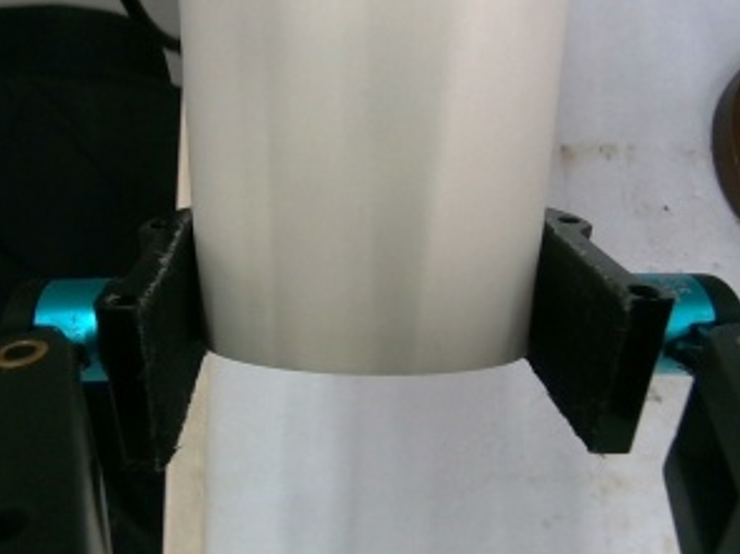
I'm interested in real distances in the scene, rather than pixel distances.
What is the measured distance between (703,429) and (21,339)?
0.078m

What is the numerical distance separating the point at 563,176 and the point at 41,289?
20.3cm

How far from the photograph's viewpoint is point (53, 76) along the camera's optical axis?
0.348 metres

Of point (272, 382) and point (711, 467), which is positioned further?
point (272, 382)

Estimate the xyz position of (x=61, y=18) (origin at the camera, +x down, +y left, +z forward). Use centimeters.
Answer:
(-20.6, 24.5, 40.8)

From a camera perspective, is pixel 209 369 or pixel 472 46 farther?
pixel 209 369

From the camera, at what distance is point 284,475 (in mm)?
194

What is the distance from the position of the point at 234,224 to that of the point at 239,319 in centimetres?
1.2

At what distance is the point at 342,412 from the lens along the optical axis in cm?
20.0

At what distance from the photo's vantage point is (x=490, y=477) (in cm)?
20.0

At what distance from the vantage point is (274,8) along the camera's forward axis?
0.061m

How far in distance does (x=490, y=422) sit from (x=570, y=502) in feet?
0.127

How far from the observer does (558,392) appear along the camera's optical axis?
0.079 meters

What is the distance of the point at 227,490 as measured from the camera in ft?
0.625

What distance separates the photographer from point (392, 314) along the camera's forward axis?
2.61 inches

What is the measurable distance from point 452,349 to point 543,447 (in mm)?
154

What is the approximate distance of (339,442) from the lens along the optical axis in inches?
7.79

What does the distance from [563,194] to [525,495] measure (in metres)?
0.116

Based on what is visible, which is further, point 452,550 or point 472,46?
point 452,550

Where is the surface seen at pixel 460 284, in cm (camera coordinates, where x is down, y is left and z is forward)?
(0.1, -1.1, 6.8)

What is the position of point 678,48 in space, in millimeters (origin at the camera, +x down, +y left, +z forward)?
(-97, -130, 244)
